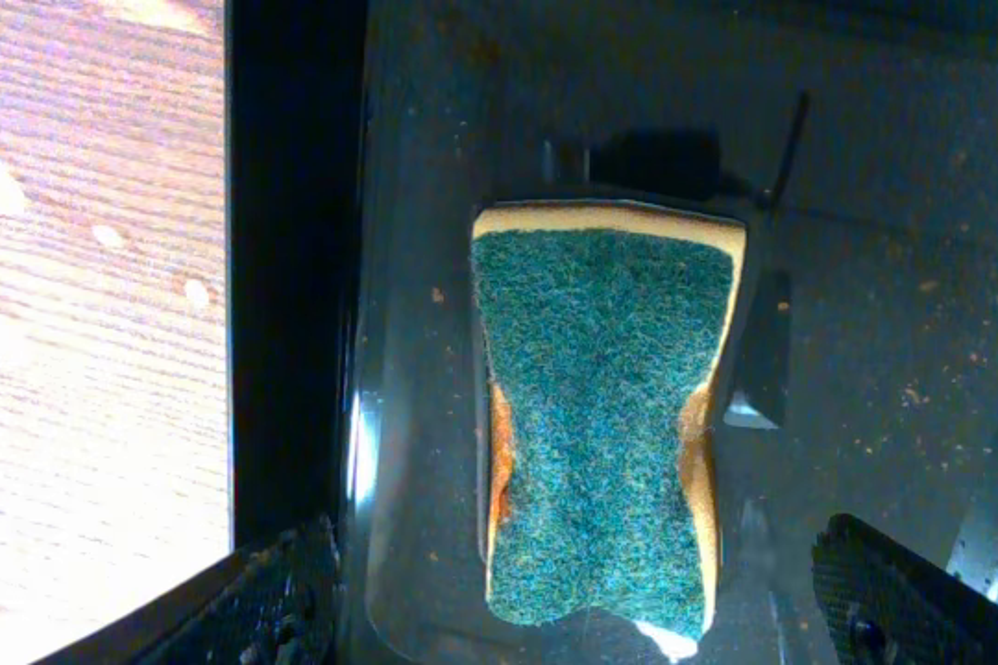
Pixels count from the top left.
**Question:** If I wanted my jaws lined up with the green-topped sponge, how far would I slide sideways?
**Answer:** right 0.6 centimetres

**Question:** Question for the scene: gripper goes 4 centimetres ahead in its facing direction — is the green-topped sponge still beyond it? (yes/no)
**Answer:** no

**Question:** In the wrist camera, up or down from the end effector centerline, how far is the green-topped sponge?
**Answer:** up 0.2 centimetres

